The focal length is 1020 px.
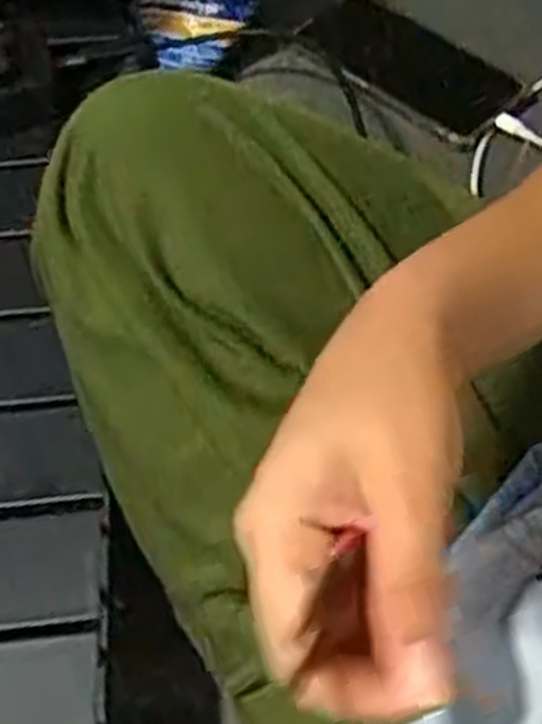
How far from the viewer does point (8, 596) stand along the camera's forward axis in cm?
48.4

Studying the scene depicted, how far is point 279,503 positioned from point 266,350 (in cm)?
16.1

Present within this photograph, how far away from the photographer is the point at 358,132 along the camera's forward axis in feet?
2.235

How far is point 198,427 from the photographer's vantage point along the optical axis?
423 mm

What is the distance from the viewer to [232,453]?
42.8cm

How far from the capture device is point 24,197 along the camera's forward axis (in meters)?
0.623

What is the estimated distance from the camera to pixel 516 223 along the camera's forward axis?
349 millimetres

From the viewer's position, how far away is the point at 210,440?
1.393 ft

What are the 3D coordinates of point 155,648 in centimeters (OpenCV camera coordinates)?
(-5.3, 13.2, 50.0)

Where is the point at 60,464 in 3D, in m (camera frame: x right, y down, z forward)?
(-0.103, 0.049, 0.520)

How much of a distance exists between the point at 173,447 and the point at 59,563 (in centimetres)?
10.3

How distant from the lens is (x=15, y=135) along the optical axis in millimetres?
627

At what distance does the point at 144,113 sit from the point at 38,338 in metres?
0.188

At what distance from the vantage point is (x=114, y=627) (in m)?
0.485

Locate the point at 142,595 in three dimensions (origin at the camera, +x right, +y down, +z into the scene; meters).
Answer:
(-0.059, 0.107, 0.497)
